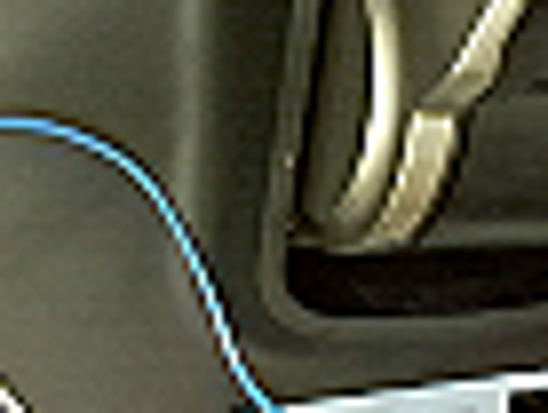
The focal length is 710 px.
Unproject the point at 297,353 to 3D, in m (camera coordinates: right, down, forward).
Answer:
(0.011, 0.067, 0.327)

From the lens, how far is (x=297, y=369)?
0.33 meters

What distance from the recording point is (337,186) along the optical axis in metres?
0.26

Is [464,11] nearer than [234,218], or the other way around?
[464,11]

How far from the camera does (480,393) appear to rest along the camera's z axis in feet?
1.23

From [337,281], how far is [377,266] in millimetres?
32

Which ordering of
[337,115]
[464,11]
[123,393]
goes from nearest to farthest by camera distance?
[464,11], [337,115], [123,393]

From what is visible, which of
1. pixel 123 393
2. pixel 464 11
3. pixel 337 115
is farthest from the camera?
pixel 123 393

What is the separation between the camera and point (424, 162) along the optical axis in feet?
0.76

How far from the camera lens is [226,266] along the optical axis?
29.7 centimetres

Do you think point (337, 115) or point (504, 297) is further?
point (504, 297)

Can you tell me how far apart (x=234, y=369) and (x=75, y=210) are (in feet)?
0.29

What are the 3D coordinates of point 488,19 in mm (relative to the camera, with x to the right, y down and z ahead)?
(61, -54, 199)

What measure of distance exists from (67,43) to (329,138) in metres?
0.10

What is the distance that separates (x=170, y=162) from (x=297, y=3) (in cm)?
8.1

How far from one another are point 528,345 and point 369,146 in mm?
207

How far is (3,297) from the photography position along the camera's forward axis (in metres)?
0.28

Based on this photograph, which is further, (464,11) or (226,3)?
(226,3)

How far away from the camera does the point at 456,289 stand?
1.138ft

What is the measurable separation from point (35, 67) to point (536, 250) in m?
0.27

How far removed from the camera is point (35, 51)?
26.9 centimetres

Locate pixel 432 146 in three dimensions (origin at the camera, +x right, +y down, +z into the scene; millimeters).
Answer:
(52, -19, 228)

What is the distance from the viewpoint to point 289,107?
26.6cm
